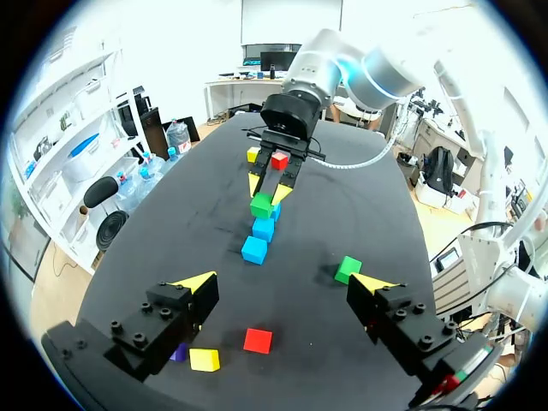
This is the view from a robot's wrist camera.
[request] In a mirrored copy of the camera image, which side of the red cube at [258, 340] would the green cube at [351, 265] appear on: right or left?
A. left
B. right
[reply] A.
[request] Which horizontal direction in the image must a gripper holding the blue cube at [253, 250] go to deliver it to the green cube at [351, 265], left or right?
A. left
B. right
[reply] B.
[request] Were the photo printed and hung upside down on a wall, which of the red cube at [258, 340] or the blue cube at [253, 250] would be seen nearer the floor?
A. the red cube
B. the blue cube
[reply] B.
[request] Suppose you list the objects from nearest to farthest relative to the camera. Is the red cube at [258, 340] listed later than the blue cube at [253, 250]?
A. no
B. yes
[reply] A.
